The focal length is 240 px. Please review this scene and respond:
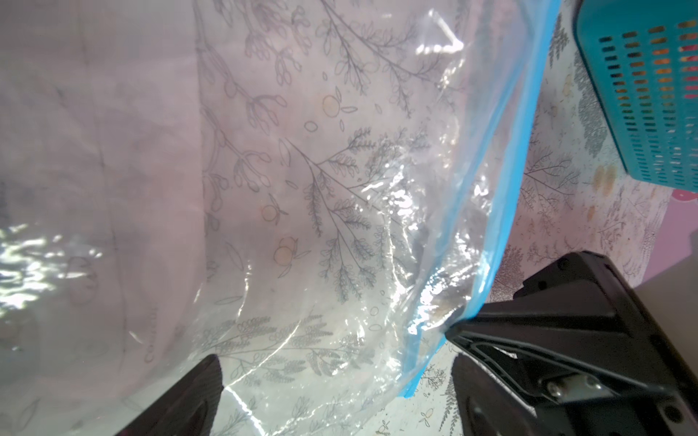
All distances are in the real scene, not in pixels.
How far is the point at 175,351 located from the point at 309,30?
0.138 meters

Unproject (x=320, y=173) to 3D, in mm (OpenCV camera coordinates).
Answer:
(-9, -25, 118)

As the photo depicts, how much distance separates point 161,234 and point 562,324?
0.193 metres

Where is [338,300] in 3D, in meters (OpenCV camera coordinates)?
(0.000, 0.037, 0.137)

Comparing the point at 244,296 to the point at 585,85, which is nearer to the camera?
the point at 244,296

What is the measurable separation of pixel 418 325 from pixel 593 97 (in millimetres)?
284

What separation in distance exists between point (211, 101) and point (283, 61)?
0.033 meters

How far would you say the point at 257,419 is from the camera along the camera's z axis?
4.91 inches

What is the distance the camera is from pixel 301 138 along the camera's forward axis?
0.363 feet

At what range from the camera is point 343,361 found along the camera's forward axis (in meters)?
0.146

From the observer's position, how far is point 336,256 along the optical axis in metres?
0.131

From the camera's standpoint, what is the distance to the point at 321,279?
12.9 centimetres

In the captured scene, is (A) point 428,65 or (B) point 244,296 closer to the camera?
(B) point 244,296

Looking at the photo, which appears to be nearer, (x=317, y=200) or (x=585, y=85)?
(x=317, y=200)

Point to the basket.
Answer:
[650,94]

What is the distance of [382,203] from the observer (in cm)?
14.0

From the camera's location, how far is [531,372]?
0.142 meters

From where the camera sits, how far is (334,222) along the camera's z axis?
127mm
